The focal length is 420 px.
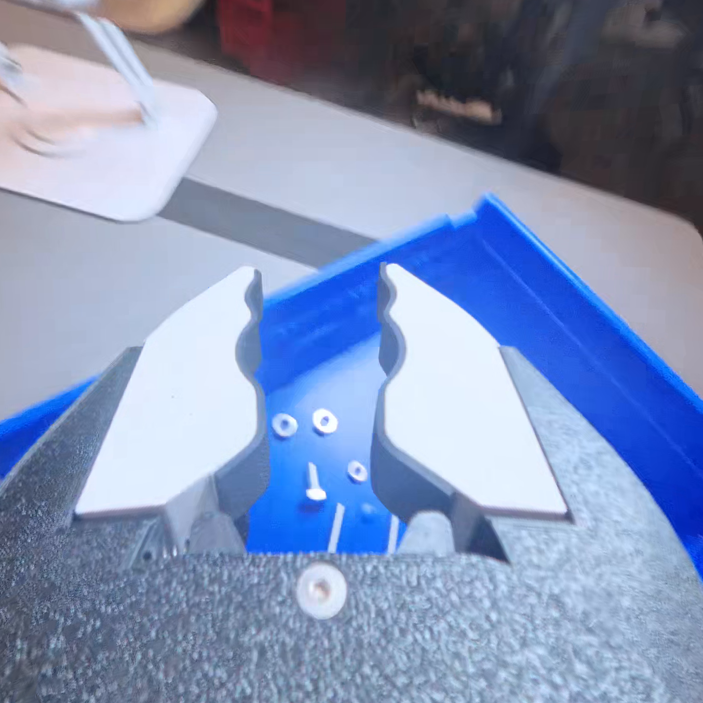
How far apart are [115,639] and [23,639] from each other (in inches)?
0.50

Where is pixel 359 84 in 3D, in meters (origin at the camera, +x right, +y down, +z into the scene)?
(0.027, -1.004, 1.446)

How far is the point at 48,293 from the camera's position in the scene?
281mm

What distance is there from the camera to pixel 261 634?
0.164 feet

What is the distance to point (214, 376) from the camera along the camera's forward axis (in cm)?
8.5

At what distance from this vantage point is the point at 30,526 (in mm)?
60

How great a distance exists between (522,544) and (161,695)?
0.047m

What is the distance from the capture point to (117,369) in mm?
85

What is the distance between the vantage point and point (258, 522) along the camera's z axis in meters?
0.253

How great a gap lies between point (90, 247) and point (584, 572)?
34.9 cm

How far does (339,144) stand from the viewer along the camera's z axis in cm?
37.9

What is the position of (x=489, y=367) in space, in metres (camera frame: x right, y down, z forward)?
(0.028, 0.002, 0.091)

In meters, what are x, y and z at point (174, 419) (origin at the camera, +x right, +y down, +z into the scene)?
(-0.033, 0.012, 0.076)

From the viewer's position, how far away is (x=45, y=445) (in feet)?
0.231

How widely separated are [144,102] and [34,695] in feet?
1.287

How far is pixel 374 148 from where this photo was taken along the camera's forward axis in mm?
384

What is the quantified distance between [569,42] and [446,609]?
17.74 inches
